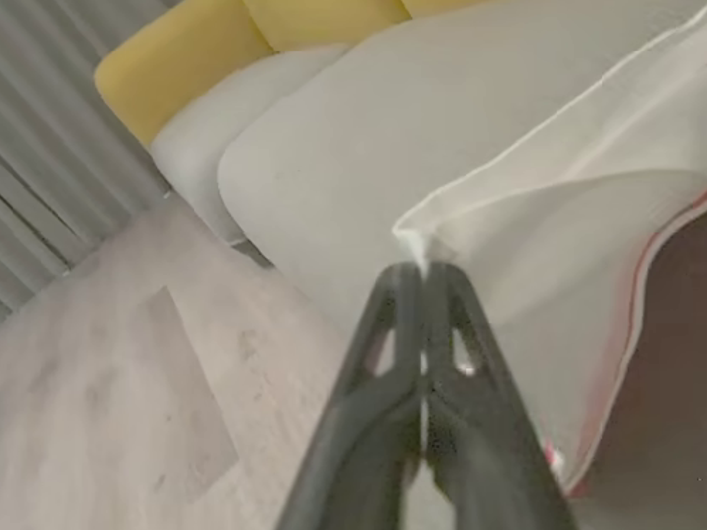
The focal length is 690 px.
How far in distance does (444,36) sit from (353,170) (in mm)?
364

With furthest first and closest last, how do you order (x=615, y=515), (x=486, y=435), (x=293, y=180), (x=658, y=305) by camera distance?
(x=293, y=180) → (x=658, y=305) → (x=615, y=515) → (x=486, y=435)

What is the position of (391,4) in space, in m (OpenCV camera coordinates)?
(0.090, -0.616, 1.601)

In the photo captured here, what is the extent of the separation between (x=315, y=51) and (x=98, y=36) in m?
1.845

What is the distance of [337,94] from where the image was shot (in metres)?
1.113

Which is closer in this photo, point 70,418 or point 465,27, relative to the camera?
point 465,27

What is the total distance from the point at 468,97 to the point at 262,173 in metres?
0.467

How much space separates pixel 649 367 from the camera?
28.2 cm

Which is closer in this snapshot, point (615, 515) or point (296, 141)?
point (615, 515)

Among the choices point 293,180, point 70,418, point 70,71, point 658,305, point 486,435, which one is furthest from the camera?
point 70,71

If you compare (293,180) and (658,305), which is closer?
(658,305)

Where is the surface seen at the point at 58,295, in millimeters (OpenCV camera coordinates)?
(-1257, 125, 3096)

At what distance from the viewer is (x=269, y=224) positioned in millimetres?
1026

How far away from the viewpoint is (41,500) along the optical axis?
1.541 m

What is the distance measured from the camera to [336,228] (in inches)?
29.51

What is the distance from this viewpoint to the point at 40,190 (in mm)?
3345

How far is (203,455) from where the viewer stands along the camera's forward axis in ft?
4.171

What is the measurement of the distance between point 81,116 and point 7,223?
1.949 ft

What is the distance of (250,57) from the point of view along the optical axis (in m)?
2.637

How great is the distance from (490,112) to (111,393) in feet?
4.671

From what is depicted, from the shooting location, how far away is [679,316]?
29.2cm

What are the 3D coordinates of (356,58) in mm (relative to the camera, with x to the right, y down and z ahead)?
(6, -394, 1302)

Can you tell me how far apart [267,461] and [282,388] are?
0.578 ft
